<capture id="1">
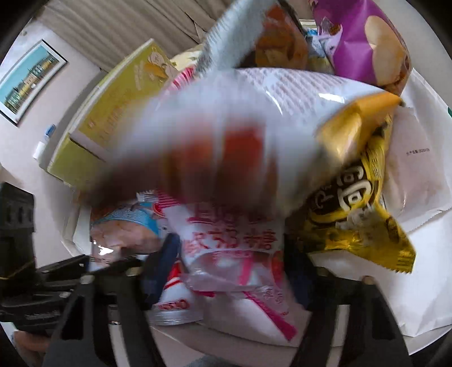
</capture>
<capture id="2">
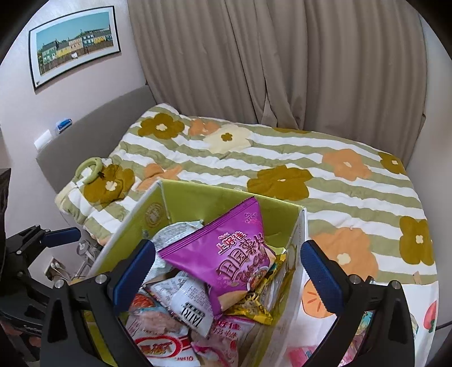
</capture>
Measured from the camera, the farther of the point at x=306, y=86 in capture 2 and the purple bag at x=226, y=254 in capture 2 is the point at x=306, y=86 in capture 2.
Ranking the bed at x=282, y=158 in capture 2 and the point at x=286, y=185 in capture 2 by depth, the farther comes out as the bed at x=282, y=158 in capture 2.
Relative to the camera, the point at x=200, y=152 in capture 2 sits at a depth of 80 cm.
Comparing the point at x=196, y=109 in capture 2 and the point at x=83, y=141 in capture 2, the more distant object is the point at x=196, y=109 in capture 2.
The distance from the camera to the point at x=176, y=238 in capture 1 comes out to 10 cm.
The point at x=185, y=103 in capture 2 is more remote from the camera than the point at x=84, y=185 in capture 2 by 57 cm.
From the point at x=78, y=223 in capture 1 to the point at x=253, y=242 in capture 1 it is 41 cm.
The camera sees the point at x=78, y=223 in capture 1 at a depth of 29 cm.
